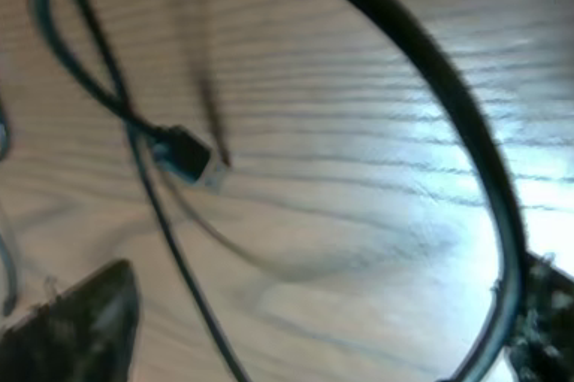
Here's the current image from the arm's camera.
From the fingertips, the distance to the small plug near <184, 157> comes to 3.8 inches.
